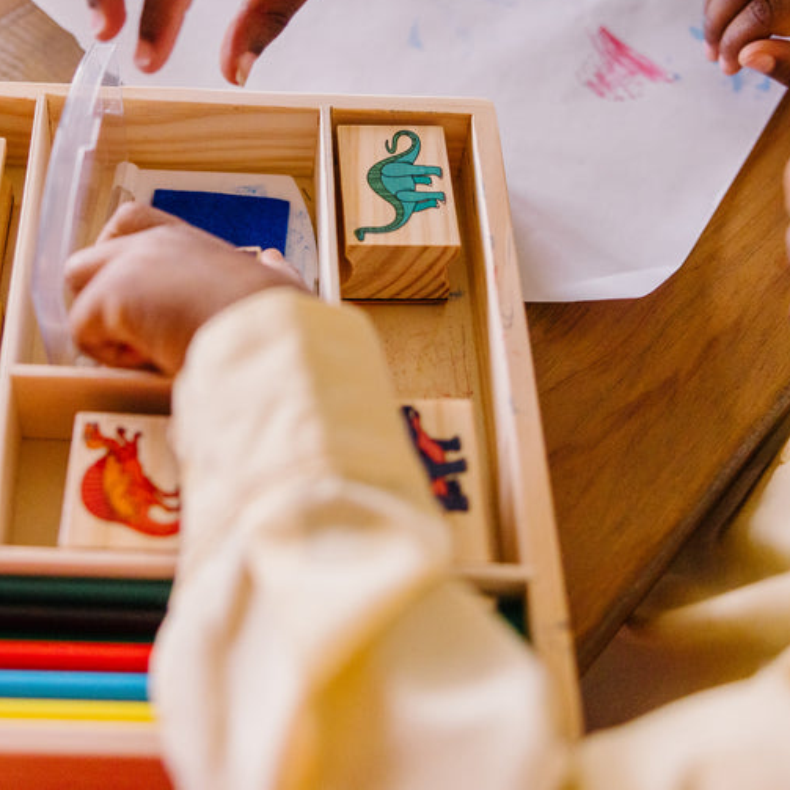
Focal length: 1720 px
1. Looking at this photo, is the clear plastic lid near column 74, row 187 or the surface at column 365, row 600 farther from where the picture was taken?
clear plastic lid near column 74, row 187
2. Can you tell how far the wooden stamp block near column 395, row 212 is from the camera? (in cm) Digits only.
48.4
3. What's the camera depth reading for the surface at column 563, row 153? (in cm) Digits only.
56.5
4. Camera-to-surface at column 124, row 363 range? (in cm) Digits only.
44.0
5. depth of the surface at column 340, row 3
(in cm) Digits only.
60.4
